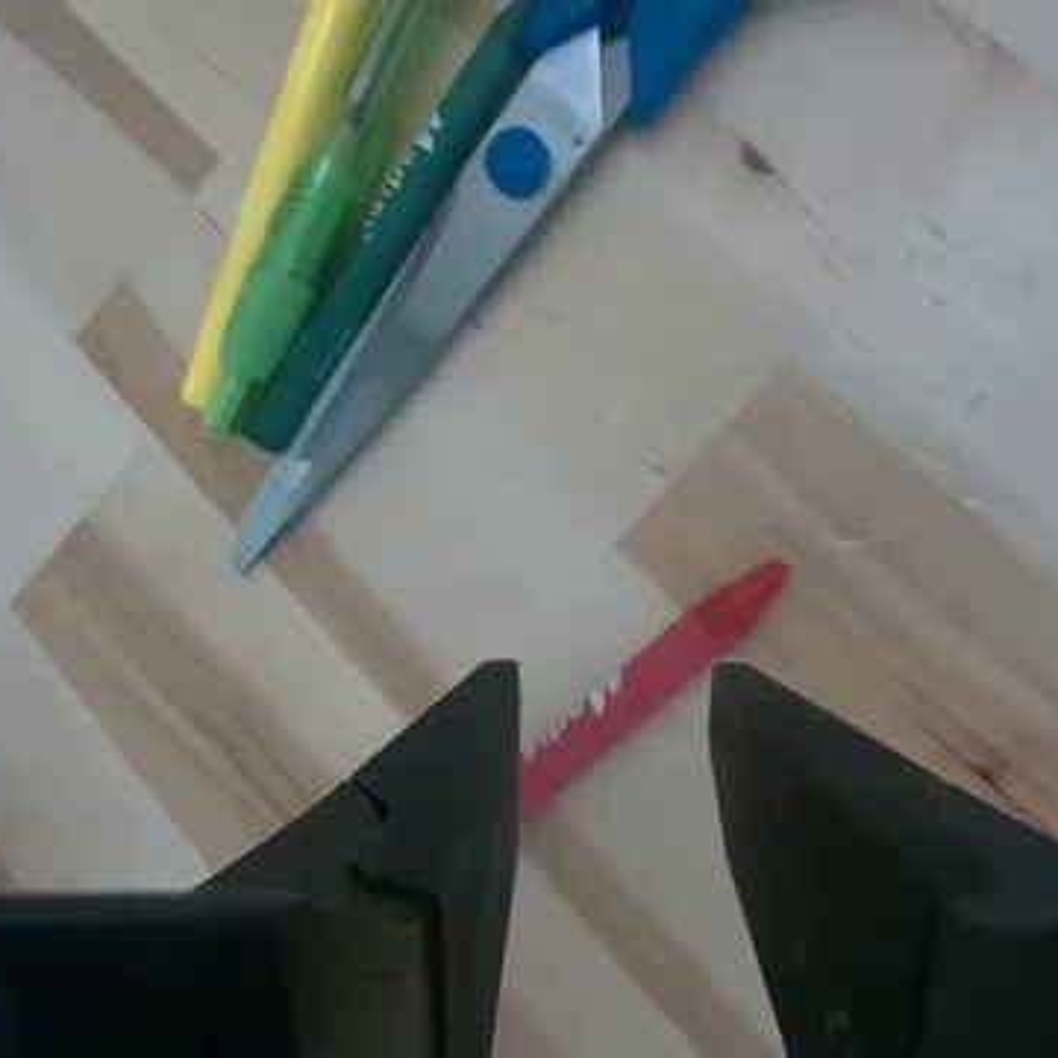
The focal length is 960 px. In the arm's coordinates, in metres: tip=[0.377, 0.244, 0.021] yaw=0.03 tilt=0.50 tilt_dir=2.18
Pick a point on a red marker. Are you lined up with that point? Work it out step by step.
Red marker: pixel (630, 697)
Spot straight below the gripper: (659, 672)
Gap right in the picture: about -0.004 m
Gap up in the picture: about -0.004 m
Picture right, in the arm's axes = (cos(yaw), sin(yaw)) = (cos(0.03), sin(0.03)) = (1.000, 0.030)
Picture up, in the arm's axes = (-sin(yaw), cos(yaw)) = (-0.030, 1.000)
Move = gap right * picture right + gap up * picture up = -0.004 * (1.000, 0.030) + (-0.004) * (-0.030, 1.000) = (-0.004, -0.004) m
Goal = tip + move = (0.377, 0.244) + (-0.004, -0.004) = (0.373, 0.240) m
Length of the move = sqrt((-0.004)^2 + (-0.004)^2) = 0.006 m
Lined up (within 0.02 m)? 0.006 < 0.02, so yes
